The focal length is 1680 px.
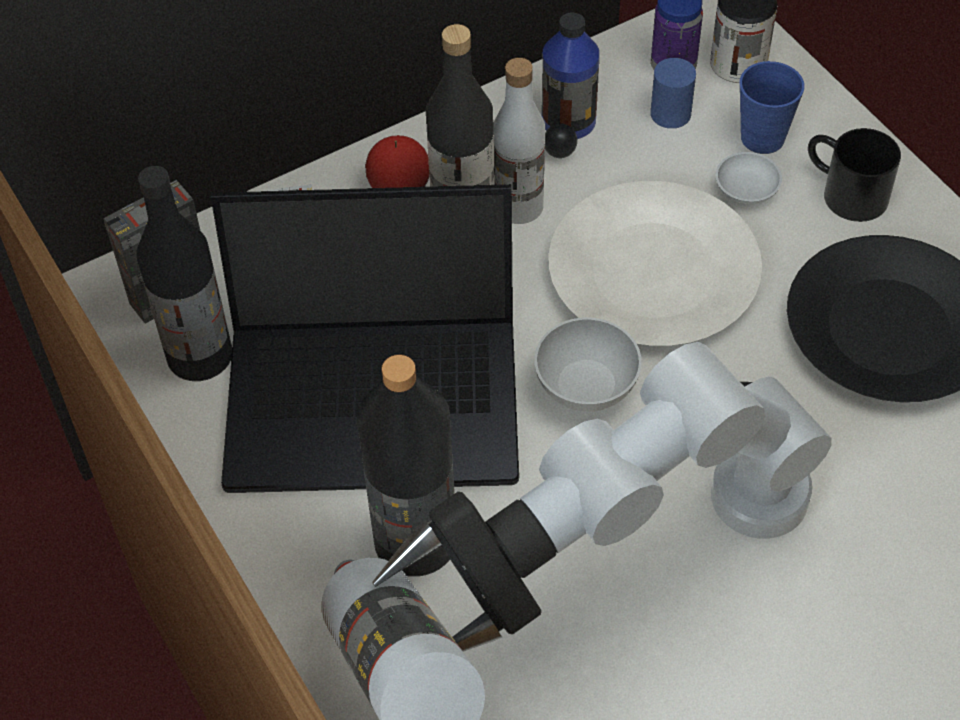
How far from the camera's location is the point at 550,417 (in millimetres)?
1858

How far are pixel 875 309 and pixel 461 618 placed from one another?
2.016 feet

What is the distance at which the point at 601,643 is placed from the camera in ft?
5.562

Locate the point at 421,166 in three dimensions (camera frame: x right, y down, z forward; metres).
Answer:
(-0.070, -0.232, 2.005)

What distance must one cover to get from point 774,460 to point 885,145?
0.538 meters

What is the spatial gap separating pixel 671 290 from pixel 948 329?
1.043 ft

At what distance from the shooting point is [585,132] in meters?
2.101

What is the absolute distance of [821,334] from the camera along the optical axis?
1.908 m

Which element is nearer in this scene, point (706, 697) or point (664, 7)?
point (706, 697)

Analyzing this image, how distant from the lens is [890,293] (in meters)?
1.946

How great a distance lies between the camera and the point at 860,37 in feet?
10.910

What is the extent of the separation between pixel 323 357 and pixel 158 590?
49.3cm

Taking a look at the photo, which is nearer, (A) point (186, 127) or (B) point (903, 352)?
(B) point (903, 352)

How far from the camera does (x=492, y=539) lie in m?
1.491

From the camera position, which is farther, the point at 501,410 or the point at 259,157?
the point at 259,157

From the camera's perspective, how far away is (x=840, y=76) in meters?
3.263

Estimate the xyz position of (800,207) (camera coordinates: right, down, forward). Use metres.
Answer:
(0.389, -0.185, 2.031)

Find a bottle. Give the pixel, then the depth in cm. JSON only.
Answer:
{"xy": [570, 77], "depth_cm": 201.5}
